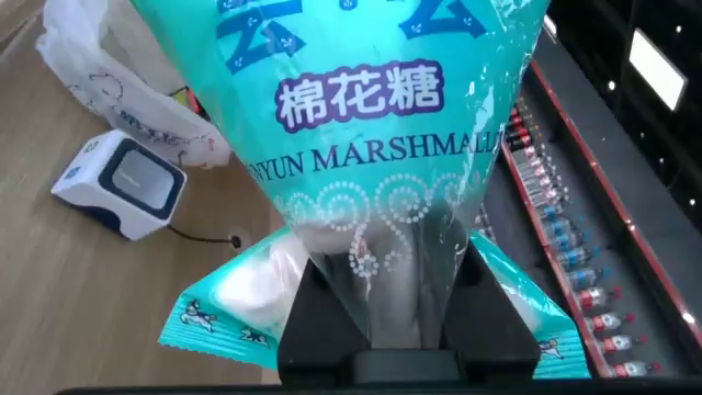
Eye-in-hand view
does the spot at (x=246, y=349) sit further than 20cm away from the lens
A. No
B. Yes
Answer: A.
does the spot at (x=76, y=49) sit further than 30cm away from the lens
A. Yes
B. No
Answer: A.
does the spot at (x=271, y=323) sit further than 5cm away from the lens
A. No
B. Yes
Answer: B.
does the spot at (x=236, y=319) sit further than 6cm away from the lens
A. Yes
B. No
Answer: A.
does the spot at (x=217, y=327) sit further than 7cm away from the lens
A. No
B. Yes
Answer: B.
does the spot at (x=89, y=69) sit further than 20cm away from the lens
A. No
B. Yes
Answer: B.
